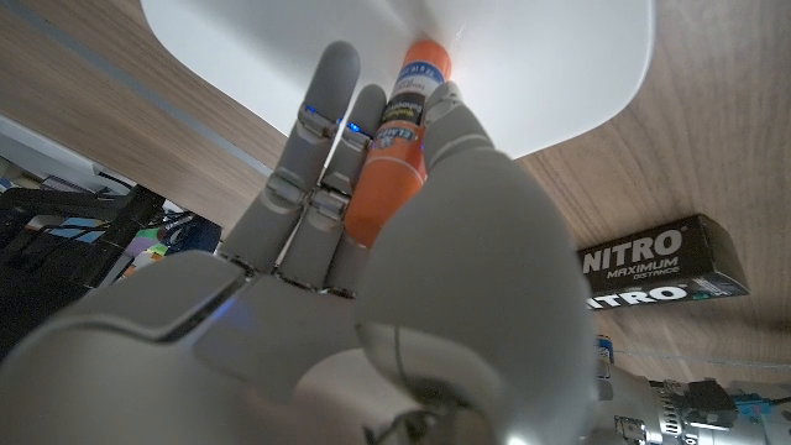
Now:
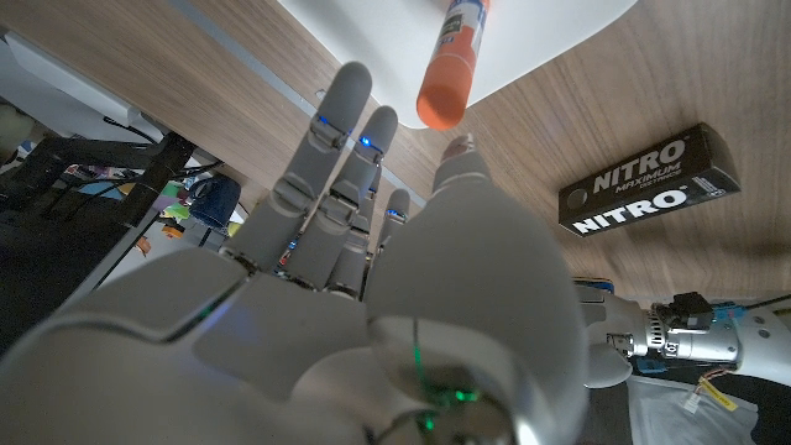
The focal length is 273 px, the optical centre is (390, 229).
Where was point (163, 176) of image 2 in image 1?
[130, 230]
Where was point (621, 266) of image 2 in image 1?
[618, 326]
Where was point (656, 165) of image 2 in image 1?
[651, 255]
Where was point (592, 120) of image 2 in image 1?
[577, 203]
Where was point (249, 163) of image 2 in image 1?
[219, 215]
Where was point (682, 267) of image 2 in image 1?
[685, 331]
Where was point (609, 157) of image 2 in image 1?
[599, 237]
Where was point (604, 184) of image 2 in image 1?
[595, 265]
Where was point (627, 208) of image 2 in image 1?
[620, 296]
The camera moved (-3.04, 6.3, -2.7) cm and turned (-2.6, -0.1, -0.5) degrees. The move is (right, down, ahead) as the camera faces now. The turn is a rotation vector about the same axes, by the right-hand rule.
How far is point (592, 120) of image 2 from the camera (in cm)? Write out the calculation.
Same point in image 1: (577, 203)
Lens distortion: small, but non-square pixels can throw off triangulation
Estimated depth ≈ 24.6 cm
